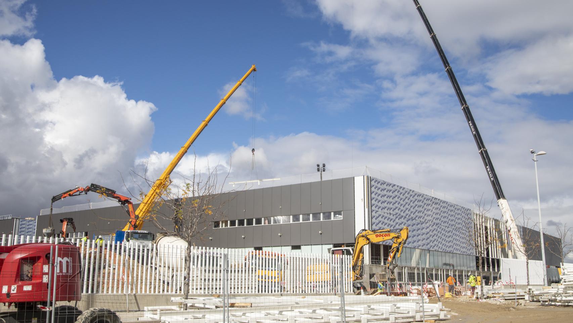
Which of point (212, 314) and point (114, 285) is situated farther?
point (114, 285)

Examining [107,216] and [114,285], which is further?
[107,216]

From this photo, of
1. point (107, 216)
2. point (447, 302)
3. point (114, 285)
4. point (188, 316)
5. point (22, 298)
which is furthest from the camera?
point (107, 216)

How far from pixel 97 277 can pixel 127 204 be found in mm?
19063

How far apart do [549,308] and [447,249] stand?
2033 cm

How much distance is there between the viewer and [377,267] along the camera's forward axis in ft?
100.0

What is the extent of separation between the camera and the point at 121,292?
16609mm

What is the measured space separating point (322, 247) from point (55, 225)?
36257 mm

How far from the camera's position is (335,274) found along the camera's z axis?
2325cm

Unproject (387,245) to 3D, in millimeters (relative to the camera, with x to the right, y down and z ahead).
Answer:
(7704, 6396, 37438)

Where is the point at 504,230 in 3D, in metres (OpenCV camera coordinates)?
(22.49, 7.08, 50.56)

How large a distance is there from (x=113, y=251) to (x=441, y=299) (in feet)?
60.7

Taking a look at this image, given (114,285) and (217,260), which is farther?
(217,260)

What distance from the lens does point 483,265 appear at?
50.6 metres

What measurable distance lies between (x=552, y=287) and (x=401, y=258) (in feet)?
32.3

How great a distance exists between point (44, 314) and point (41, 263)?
1.00m

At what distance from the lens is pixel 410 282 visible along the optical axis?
105ft

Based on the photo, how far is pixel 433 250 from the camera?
137 feet

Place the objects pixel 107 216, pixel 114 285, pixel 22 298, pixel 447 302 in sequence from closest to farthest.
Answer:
pixel 22 298
pixel 114 285
pixel 447 302
pixel 107 216

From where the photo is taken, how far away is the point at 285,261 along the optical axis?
79.2ft

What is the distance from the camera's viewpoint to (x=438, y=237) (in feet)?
141

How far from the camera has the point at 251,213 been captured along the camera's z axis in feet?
131

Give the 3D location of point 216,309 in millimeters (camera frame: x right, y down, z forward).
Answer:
(-2080, 4396, 14641)
